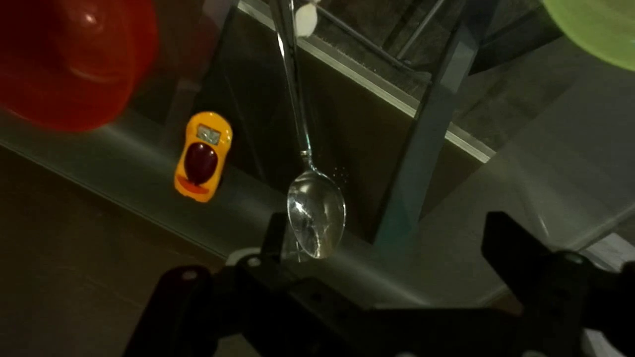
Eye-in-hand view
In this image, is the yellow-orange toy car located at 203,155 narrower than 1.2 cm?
nope
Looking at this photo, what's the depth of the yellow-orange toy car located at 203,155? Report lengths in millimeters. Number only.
248
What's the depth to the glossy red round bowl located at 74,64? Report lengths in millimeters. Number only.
237
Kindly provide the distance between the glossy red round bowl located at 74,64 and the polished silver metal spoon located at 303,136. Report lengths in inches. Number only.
6
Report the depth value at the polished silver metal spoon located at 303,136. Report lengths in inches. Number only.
10
